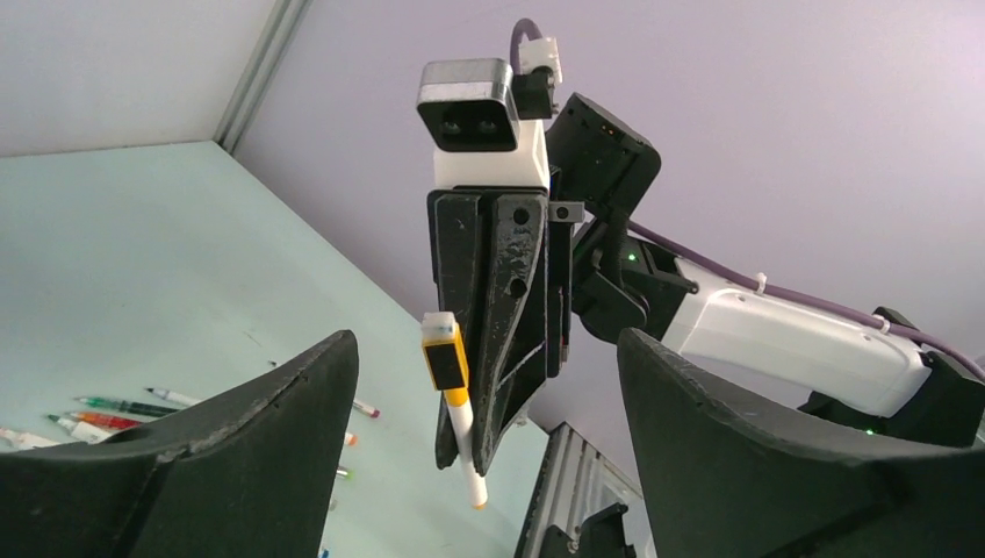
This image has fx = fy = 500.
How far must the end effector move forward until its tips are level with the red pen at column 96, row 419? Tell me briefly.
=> I'd say 87 millimetres.
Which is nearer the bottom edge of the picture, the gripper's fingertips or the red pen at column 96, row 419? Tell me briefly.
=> The red pen at column 96, row 419 is closer to the bottom edge than the gripper's fingertips.
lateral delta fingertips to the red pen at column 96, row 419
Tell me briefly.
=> Close to 319 millimetres left.
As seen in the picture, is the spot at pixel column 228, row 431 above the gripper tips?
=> No.
